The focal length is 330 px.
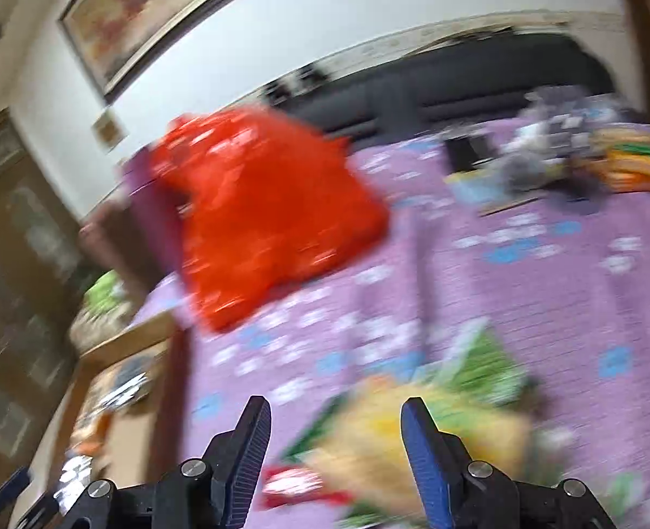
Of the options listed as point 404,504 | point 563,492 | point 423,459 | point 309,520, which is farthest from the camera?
point 309,520

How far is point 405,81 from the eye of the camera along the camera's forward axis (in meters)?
1.214

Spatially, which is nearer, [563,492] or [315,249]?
[563,492]

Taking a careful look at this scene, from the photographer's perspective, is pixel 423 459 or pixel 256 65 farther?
pixel 256 65

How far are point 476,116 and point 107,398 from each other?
1417 mm

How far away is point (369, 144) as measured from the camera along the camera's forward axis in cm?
137.7

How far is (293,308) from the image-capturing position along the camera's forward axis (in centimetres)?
33.3

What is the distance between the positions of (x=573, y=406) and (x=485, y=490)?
14.2cm

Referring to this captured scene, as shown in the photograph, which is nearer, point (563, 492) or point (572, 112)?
point (563, 492)

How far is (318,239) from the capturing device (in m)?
0.338

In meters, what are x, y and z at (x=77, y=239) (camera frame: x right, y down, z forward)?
(-2.515, -0.371, 2.699)

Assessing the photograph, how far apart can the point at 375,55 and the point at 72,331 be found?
2.704 m

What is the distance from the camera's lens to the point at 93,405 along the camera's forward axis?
31.1 centimetres

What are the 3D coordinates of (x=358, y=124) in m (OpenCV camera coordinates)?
(0.142, -0.619, 1.369)

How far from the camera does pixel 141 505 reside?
0.183ft

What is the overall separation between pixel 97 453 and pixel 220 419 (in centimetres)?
18.0

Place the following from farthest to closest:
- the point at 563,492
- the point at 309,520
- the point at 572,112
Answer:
the point at 572,112 → the point at 309,520 → the point at 563,492

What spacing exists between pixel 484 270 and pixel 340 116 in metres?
1.304

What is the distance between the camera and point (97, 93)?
1.780 meters

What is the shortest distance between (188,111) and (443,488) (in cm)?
219.2

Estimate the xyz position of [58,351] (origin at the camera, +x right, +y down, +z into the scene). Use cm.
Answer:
(-254.4, 68.9, 232.3)

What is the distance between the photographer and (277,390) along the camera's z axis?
0.259 meters

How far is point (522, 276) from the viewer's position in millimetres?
237
